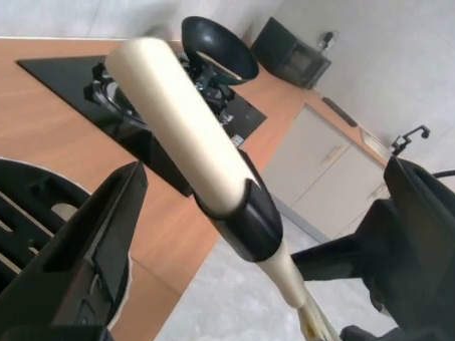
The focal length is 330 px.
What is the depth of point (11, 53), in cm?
65.9
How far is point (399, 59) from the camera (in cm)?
206.1
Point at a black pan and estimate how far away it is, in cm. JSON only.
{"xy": [209, 39], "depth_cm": 112.5}
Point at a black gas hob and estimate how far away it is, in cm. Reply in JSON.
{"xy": [75, 76], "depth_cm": 72.4}
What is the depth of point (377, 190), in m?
2.095
